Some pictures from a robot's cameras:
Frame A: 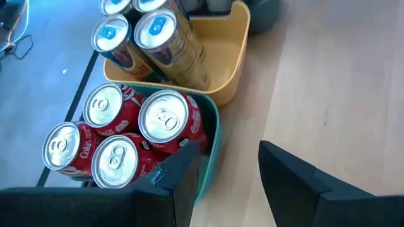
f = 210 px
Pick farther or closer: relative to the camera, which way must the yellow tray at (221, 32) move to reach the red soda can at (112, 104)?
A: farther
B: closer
B
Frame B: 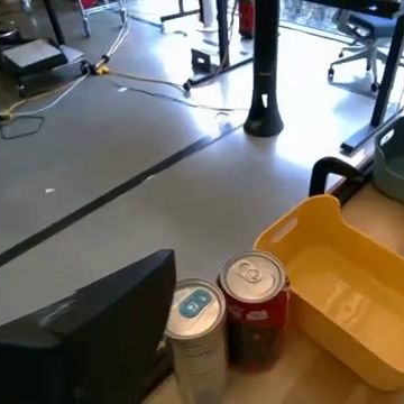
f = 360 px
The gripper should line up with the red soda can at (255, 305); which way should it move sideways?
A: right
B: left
B
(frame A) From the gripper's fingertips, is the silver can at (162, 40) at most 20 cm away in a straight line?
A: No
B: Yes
B
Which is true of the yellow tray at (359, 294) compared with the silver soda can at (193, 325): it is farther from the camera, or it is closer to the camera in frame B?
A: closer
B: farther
B
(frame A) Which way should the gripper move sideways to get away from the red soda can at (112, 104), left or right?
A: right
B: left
A
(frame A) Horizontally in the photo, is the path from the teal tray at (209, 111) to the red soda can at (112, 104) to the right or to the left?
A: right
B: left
B
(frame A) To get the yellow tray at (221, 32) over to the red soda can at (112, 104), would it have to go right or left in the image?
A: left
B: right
A
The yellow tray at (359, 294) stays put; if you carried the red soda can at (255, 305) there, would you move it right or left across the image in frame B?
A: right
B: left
A
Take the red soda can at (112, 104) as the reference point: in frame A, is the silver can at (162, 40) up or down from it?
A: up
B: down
A
